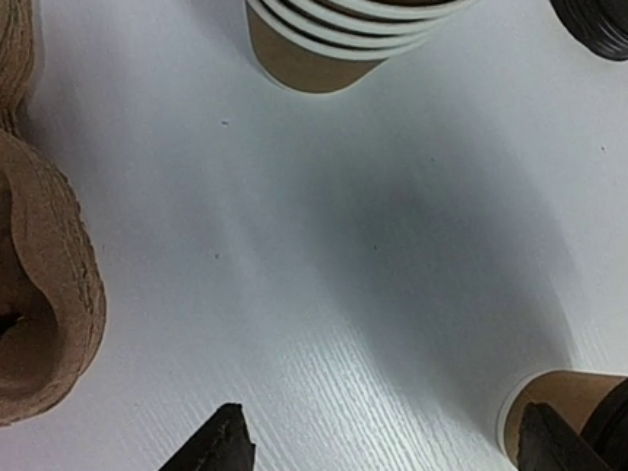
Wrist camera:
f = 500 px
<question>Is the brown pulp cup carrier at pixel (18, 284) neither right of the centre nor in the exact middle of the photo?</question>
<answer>yes</answer>
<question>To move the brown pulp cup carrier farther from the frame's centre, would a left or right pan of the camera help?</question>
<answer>right</answer>
